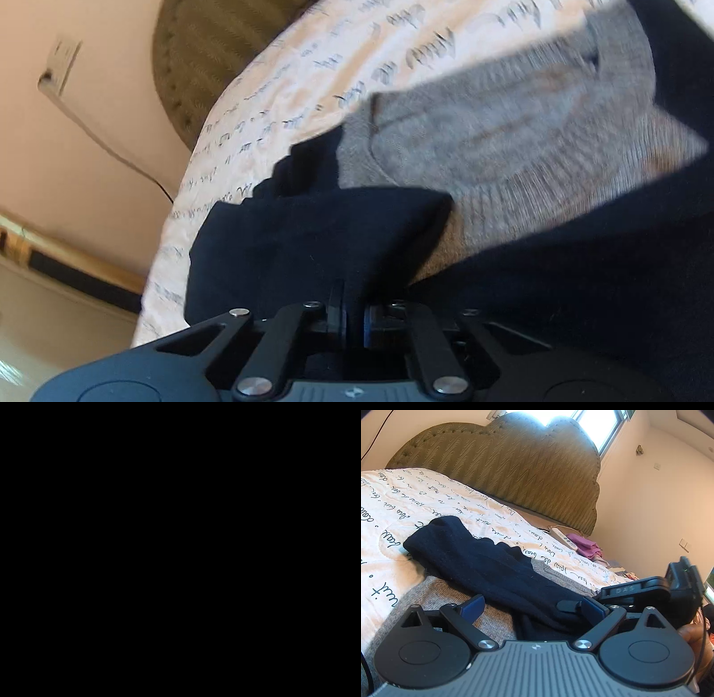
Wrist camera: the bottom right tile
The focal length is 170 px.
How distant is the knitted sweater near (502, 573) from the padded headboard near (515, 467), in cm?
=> 84.7 cm
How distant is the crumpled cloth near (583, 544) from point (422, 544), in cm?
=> 85.6 cm
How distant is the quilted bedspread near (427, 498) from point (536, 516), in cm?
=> 91.2 cm
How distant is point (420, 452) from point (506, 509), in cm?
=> 51.6 cm
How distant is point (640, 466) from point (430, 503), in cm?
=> 254.3 cm
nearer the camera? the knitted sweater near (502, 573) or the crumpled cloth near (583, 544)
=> The knitted sweater
